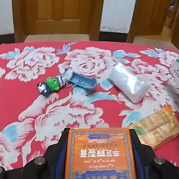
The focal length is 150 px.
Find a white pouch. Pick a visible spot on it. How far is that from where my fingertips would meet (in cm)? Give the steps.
Where the fingertips would meet: pixel (100, 133), depth ≈ 13.1 cm
White pouch: pixel (130, 84), depth ≈ 22.4 cm
Ahead = object depth - fingertip depth = 22.4 - 13.1 = 9.3 cm
Right of the fingertips ≈ 4.6 cm
Down from the fingertips ≈ -4.9 cm
Distance = √(ahead² + right² + down²) = √(9.3² + 4.6² + (-4.9)²) = 11.5 cm
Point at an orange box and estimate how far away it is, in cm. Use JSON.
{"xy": [99, 161], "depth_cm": 8.5}
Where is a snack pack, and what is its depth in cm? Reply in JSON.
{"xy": [158, 130], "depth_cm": 16.8}
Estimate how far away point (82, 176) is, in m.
0.08
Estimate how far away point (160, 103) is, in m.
0.24
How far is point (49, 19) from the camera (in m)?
1.55
